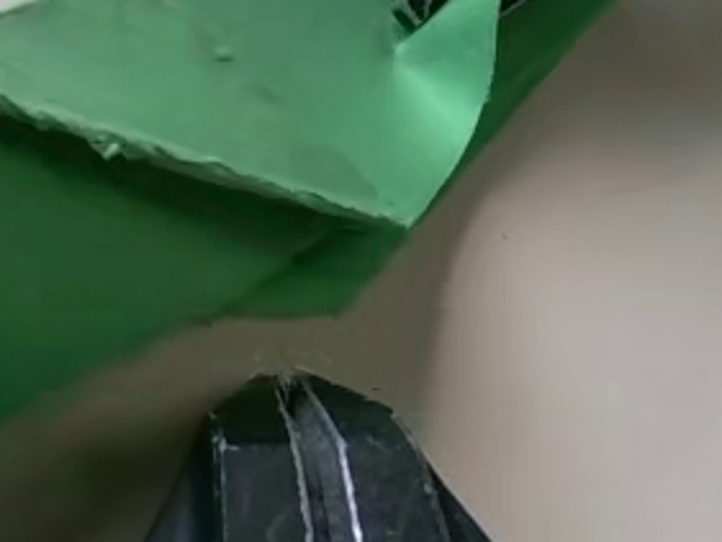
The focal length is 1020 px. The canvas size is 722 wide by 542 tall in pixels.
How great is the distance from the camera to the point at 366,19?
0.126m

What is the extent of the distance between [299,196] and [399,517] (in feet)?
0.110

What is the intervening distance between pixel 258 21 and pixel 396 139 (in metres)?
0.021

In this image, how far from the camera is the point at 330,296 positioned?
0.108 meters

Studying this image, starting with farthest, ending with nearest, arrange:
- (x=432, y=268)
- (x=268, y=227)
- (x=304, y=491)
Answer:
(x=432, y=268)
(x=268, y=227)
(x=304, y=491)

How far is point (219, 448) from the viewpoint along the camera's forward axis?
75 mm

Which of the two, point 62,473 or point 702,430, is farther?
point 702,430

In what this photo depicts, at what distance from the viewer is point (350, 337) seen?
10.7cm

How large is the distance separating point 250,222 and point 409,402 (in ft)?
0.089

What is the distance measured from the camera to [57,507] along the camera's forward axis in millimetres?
88

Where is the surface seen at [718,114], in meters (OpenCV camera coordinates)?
(0.044, -0.019, 0.136)

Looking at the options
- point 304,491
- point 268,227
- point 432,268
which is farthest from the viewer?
point 432,268

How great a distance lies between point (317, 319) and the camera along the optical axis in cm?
10.7

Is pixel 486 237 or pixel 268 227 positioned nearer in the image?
pixel 268 227

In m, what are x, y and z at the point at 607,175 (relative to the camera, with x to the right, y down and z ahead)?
(0.029, -0.011, 0.127)

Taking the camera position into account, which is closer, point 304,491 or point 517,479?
point 304,491

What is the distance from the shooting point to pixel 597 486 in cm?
10.3

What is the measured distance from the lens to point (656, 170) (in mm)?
129

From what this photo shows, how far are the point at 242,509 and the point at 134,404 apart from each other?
0.031m

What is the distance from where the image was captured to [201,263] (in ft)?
0.282

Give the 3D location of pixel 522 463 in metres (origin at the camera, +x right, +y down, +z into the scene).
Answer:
(0.016, 0.019, 0.103)

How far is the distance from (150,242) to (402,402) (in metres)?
0.035
